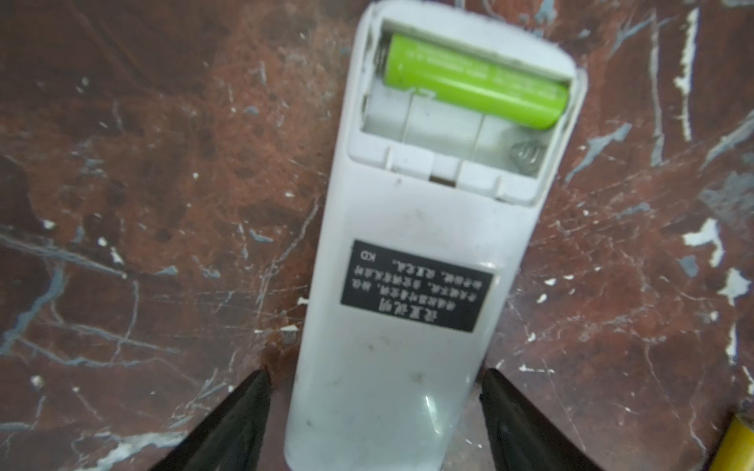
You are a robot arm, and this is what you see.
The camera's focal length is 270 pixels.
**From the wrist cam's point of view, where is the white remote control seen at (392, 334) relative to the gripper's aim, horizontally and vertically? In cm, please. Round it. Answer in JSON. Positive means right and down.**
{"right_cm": 1, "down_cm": -3}

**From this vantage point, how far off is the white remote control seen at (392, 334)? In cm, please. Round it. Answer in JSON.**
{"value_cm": 7}

